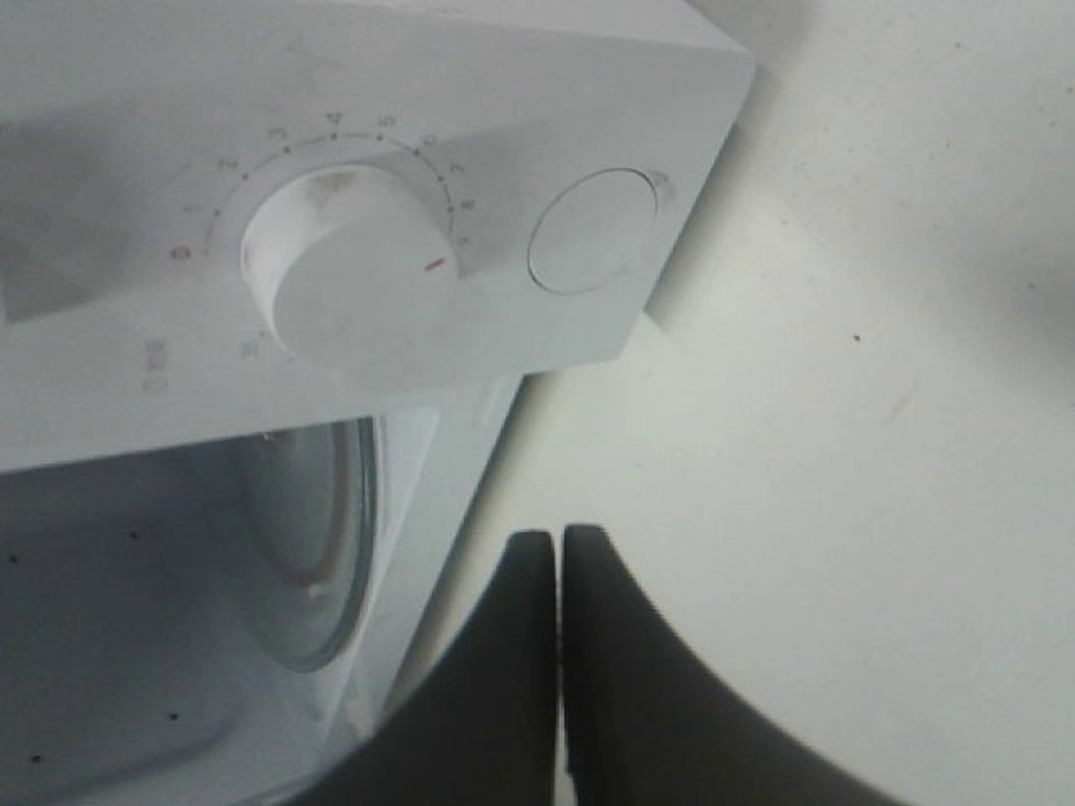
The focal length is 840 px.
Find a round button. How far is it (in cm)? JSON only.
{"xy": [592, 230], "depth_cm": 17.5}
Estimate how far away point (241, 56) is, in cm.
12.3
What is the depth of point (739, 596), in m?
0.218
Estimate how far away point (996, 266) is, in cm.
15.7
